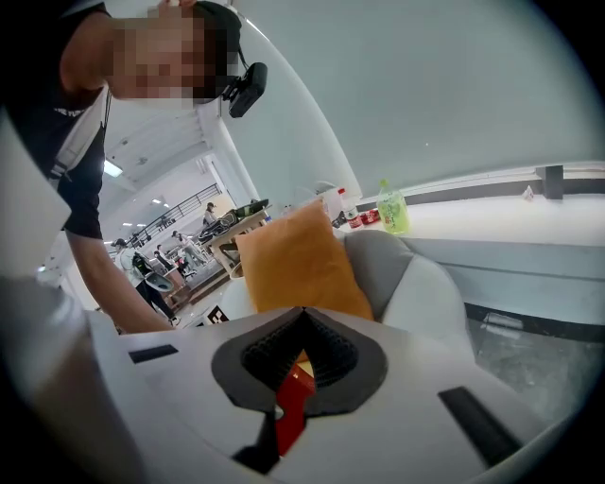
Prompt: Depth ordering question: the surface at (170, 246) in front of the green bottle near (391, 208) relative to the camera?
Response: no

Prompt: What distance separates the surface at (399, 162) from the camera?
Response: Relative to the camera, the surface at (399, 162) sits at a depth of 0.493 m.

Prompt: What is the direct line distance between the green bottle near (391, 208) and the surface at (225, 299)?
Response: Measured point to point, the green bottle near (391, 208) and the surface at (225, 299) are 0.745 m apart.

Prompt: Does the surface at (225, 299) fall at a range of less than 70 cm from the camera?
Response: yes

